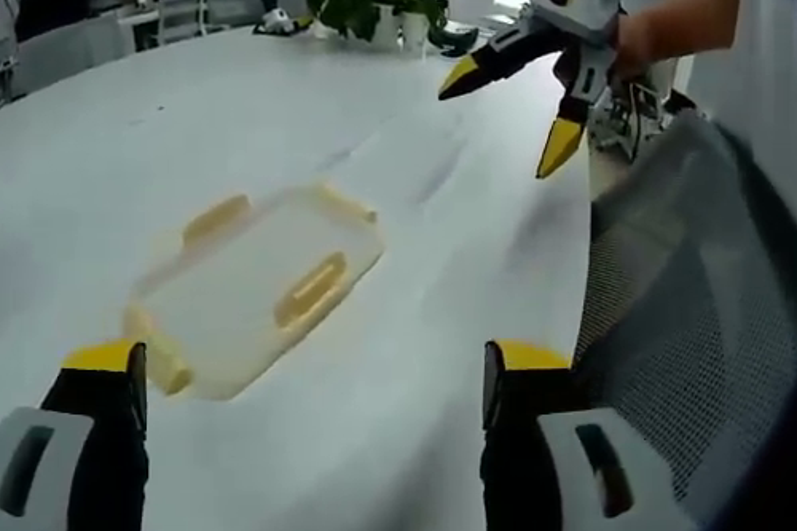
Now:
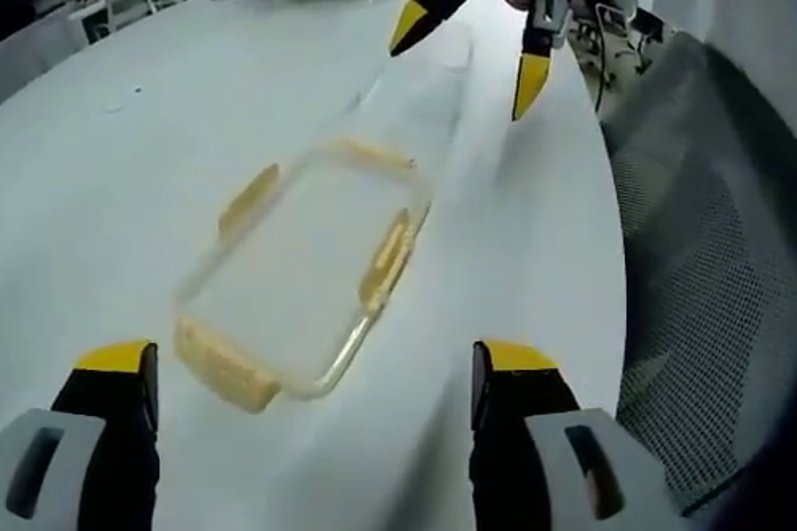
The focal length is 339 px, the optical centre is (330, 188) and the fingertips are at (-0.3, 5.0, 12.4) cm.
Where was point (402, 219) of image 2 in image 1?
[335, 261]
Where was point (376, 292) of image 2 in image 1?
[295, 320]
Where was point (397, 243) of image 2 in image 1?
[326, 281]
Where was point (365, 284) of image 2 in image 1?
[282, 310]
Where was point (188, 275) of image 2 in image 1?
[149, 275]
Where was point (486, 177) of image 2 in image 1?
[445, 241]
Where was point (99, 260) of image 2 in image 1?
[83, 248]
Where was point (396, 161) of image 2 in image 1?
[357, 212]
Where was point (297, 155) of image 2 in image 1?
[272, 191]
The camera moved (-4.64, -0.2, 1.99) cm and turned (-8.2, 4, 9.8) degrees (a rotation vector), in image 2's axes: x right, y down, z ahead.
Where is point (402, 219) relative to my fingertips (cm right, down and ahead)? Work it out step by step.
Match in image 1: (335, 261)
Lens distortion: small
Corrected for the turn = (335, 261) rotated by (8.2, -4, -9.8) degrees = (320, 212)
Parallax in x = 320 − 402 = -82 px
Pixels from centre = 320 − 330 = -10 px
Depth = (focal length × move right − pixels from centre × move ahead) / parallax = (339 × (-4.64) − (-10) × 1.99) / (-82) = (-1572.96 − (-19.9)) / (-82) = -1553.06 / (-82) = 18.9 cm
Right of the camera = (x − centre x) × depth / focal length = (402 − 330) × 18.9 / 339 = 4.0 cm
Down from the camera = (y − centre y) × depth / focal length = (219 − 188) × 18.9 / 339 = 1.7 cm
From the fingertips = (right, down, depth) − fingertips = (4.0, 1.7, 18.9) − (-0.3, 5.0, 12.4) = (4.3, -3.3, 6.5) cm
Between the fingers? no
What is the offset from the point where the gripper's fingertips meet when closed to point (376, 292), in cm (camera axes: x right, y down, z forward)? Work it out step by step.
Match in image 1: (295, 320)
Lens distortion: small
Corrected for the turn = (295, 320) rotated by (8.2, -4, -9.8) degrees = (291, 273)
Parallax in x = 291 − 376 = -85 px
Pixels from centre = 291 − 330 = -39 px
Depth = (focal length × move right − pixels from centre × move ahead) / parallax = (339 × (-4.64) − (-39) × 1.99) / (-85) = (-1572.96 − (-77.61)) / (-85) = -1495.35 / (-85) = 17.6 cm
Right of the camera ≈ 2.5 cm
Down from the camera ≈ 5.6 cm
From the fingertips = (right, down, depth) − fingertips = (2.5, 5.6, 17.6) − (-0.3, 5.0, 12.4) = (2.8, 0.6, 5.2) cm
Between the fingers? no
